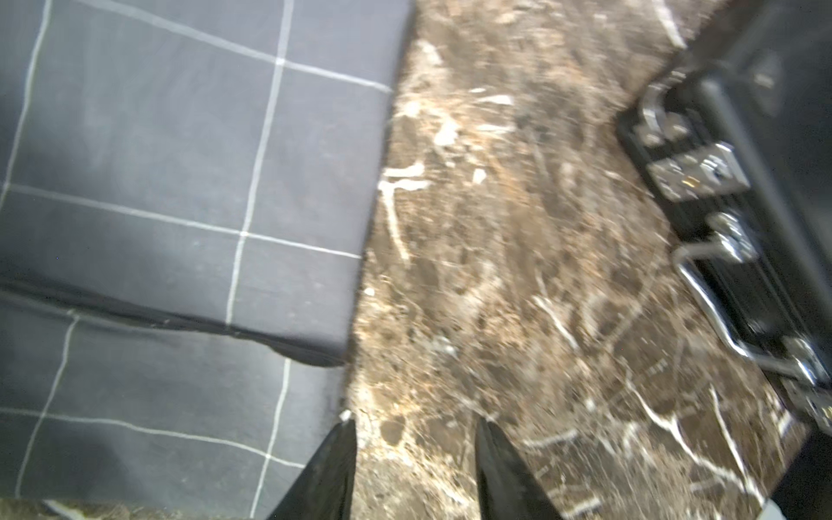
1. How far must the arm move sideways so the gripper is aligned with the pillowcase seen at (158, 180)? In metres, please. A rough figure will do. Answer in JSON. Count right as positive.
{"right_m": -0.13}
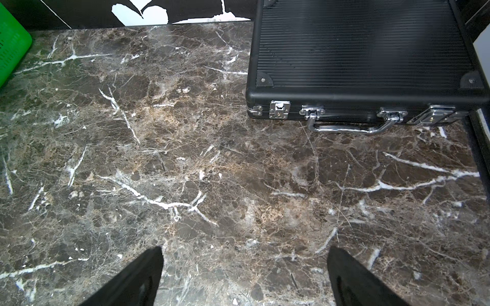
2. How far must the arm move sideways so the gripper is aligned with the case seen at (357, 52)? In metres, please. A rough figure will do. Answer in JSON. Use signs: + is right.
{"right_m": 0.16}
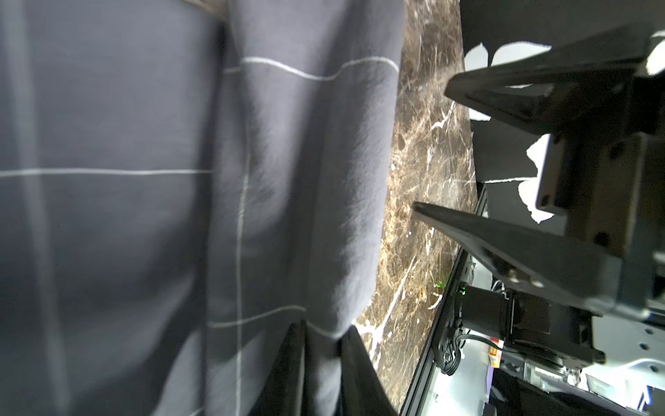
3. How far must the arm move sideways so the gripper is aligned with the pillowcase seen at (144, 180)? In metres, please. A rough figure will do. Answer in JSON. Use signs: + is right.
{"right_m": -0.06}
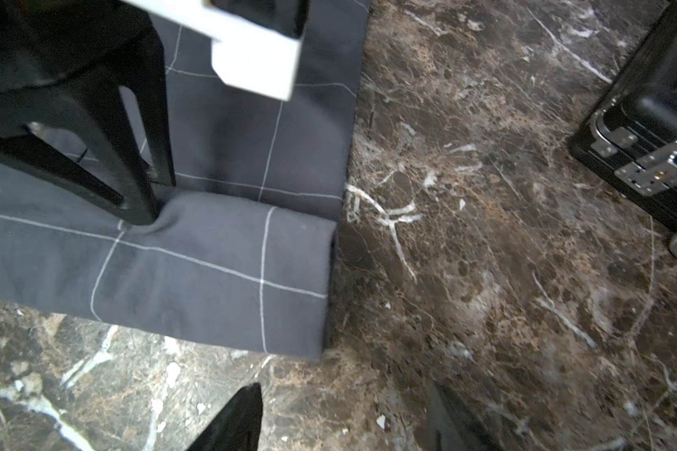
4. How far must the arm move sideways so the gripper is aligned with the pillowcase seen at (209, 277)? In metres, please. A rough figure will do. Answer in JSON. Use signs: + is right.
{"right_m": -0.08}
